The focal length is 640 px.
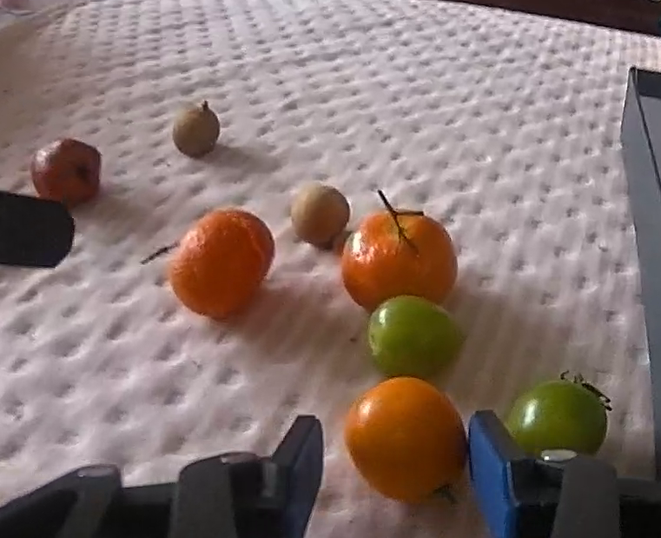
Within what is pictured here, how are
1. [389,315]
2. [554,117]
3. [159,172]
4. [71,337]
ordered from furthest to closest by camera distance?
1. [554,117]
2. [159,172]
3. [71,337]
4. [389,315]

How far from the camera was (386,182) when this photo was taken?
29.7cm

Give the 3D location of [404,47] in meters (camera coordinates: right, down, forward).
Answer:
(0.050, -0.156, 0.433)

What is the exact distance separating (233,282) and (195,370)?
1.28 inches

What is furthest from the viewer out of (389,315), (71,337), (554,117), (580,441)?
(554,117)

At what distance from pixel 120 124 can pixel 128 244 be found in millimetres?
124

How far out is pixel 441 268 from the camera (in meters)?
0.213

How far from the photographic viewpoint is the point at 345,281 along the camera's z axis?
0.227 metres

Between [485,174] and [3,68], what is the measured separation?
394 millimetres

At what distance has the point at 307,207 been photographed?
0.255m

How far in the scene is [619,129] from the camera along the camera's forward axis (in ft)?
1.089

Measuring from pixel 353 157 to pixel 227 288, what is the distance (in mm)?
125

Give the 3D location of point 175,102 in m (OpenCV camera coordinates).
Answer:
(-0.096, -0.102, 0.379)

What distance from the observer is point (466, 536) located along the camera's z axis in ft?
0.527

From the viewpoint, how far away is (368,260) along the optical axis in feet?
0.708

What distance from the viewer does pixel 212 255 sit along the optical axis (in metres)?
0.216

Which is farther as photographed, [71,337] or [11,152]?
[11,152]

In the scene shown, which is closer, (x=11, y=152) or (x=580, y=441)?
(x=580, y=441)

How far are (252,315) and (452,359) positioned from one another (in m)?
0.076

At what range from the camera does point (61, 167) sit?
28.3cm

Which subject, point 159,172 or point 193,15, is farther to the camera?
point 193,15

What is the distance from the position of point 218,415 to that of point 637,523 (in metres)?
0.143

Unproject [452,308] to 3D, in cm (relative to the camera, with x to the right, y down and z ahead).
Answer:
(4.4, 1.4, 23.0)
